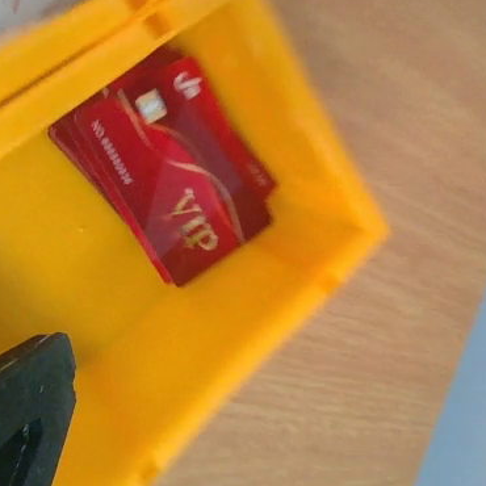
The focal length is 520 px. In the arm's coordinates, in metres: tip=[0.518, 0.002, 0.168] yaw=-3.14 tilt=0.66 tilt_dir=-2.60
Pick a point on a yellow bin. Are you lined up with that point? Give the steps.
Yellow bin: at (4, 247)
Spot straight below the gripper: (107, 217)
Offset right in the image ≈ -0.040 m
Offset up in the image ≈ -0.008 m
Image right, in the arm's axes = (cos(yaw), sin(yaw)) = (cos(-3.14), sin(-3.14)) = (-1.000, -0.002)
Image up, in the arm's axes = (-sin(yaw), cos(yaw)) = (0.002, -1.000)
Move = offset right × image right + offset up × image up = -0.040 × (-1.000, -0.002) + (-0.008) × (0.002, -1.000) = (0.040, 0.008) m
Goal = tip + move = (0.518, 0.002) + (0.040, 0.008) = (0.558, 0.010) m
Length of the move = √(0.040² + 0.008²) = 0.041 m
Lined up (within 0.02 m)? 0.041 ≥ 0.02, so no
